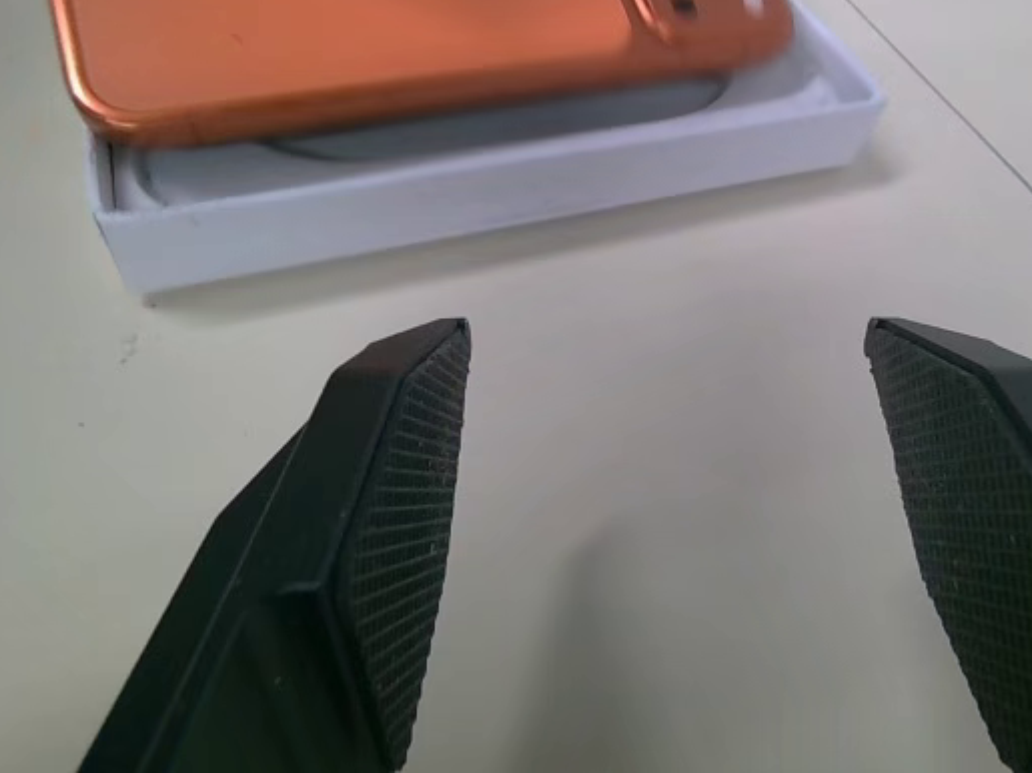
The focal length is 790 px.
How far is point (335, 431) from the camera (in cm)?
6.9
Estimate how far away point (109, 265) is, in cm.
16.1
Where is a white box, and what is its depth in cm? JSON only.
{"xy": [493, 185], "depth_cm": 17.3}
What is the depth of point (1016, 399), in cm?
7.1
